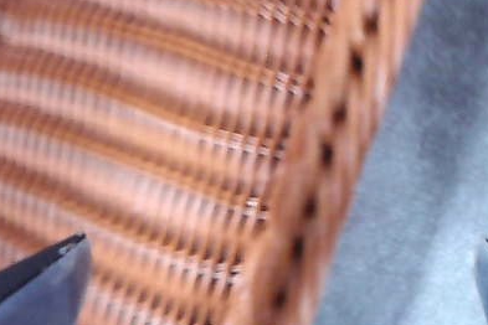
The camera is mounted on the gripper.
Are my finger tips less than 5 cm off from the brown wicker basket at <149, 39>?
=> no
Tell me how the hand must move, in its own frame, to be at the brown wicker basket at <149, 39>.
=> left by 5.3 cm; up by 3.4 cm; forward by 8.9 cm
